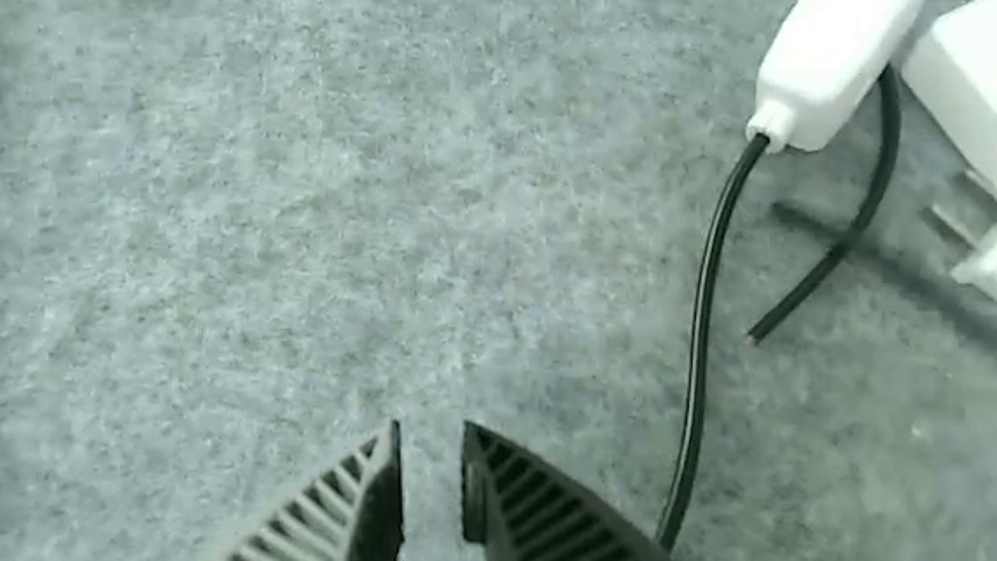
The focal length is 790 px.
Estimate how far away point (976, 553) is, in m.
0.159
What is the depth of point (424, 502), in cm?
16.8
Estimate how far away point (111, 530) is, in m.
0.171
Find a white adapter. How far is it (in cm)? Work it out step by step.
Pixel: (842, 35)
Edge pixels: (796, 3), (885, 63)
Size in pixels = sqrt((885 - 796)**2 + (63 - 3)**2) = 107 px
Real size ~ 2.4 cm
Distance = focal length * real size / size in pixels = 790 * 2.4 / 107 = 17.7 cm
